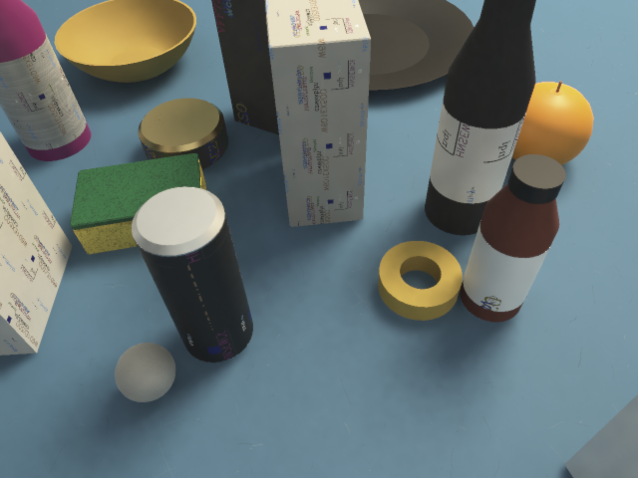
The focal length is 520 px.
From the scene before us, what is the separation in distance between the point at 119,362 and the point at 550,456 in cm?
28.7

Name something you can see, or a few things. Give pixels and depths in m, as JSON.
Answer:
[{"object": "sponge", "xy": [123, 195], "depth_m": 0.442}, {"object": "bottle", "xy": [513, 239], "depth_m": 0.325}, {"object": "can", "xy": [195, 271], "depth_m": 0.295}]

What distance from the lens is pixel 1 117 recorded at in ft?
1.926

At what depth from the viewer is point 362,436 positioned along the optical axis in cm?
34.3

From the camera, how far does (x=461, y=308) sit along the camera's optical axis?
0.404m

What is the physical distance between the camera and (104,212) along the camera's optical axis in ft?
1.411

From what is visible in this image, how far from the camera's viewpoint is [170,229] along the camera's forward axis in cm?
28.8

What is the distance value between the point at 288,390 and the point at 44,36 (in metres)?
0.384

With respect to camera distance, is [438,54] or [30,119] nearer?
[30,119]

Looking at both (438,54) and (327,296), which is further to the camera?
(438,54)

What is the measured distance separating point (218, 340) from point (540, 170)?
233 mm

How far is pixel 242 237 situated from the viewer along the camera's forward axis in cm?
45.9

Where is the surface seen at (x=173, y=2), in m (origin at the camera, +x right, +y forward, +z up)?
(-0.182, 0.653, 0.297)

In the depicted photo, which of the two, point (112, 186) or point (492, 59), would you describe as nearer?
point (492, 59)

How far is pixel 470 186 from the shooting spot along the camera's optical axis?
0.407 meters

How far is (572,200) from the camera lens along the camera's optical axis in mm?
474

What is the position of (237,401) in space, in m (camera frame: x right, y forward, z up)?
(-0.057, 0.362, -0.113)

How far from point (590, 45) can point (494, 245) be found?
0.446 meters
